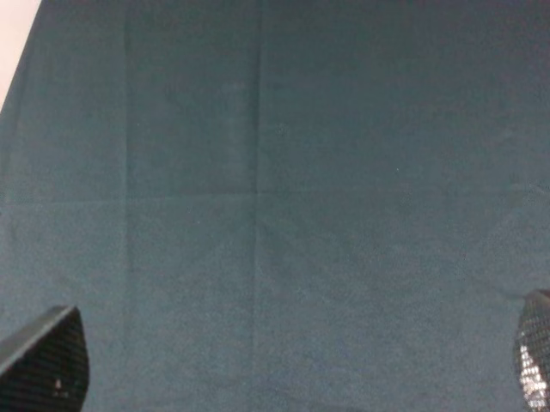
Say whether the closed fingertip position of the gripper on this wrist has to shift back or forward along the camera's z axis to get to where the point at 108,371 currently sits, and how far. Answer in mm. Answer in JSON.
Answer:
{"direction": "back", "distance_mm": 24}

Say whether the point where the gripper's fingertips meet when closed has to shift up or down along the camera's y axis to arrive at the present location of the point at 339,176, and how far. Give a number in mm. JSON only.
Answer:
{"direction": "up", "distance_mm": 56}

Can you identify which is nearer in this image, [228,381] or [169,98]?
[228,381]

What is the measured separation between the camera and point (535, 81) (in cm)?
44.5

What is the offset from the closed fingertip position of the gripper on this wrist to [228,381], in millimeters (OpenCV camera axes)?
(-36, 79, 207)

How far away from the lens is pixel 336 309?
352 millimetres

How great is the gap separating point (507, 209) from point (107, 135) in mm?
316

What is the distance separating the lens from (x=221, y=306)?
354mm

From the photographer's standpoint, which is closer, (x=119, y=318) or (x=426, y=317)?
(x=119, y=318)

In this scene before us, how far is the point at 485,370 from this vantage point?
0.109 meters

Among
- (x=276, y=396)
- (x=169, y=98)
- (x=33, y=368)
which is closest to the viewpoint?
(x=33, y=368)

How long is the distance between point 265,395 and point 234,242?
10.8cm

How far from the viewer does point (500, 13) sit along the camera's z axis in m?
0.485

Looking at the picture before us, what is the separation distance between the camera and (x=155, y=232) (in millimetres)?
383

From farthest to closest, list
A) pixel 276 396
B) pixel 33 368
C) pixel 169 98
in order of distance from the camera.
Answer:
pixel 169 98
pixel 276 396
pixel 33 368

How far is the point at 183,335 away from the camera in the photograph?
13.60 inches

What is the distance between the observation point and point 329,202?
1.286 feet

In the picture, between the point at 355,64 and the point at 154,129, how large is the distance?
0.182 m

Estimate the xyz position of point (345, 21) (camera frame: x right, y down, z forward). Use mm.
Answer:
(60, -174, 485)

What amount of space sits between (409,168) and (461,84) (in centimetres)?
10.0

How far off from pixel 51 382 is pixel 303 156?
335 millimetres

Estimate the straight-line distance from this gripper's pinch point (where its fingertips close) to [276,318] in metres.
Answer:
0.230

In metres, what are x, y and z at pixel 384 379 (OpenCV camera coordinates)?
(0.066, 0.107, 0.329)

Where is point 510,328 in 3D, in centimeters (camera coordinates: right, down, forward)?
(4.4, 2.3, 10.2)

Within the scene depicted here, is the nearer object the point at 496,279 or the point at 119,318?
the point at 119,318

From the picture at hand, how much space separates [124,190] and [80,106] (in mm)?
96

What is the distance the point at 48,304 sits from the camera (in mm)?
358
